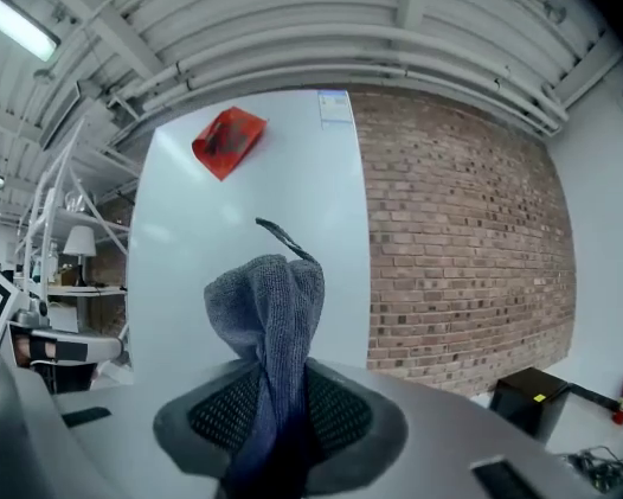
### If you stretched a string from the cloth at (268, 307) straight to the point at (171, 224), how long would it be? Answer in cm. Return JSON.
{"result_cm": 34.4}

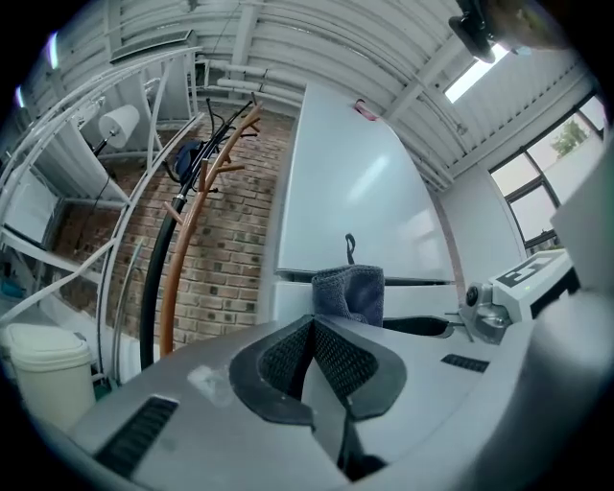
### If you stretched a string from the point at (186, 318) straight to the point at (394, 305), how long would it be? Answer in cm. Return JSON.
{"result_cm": 80.5}

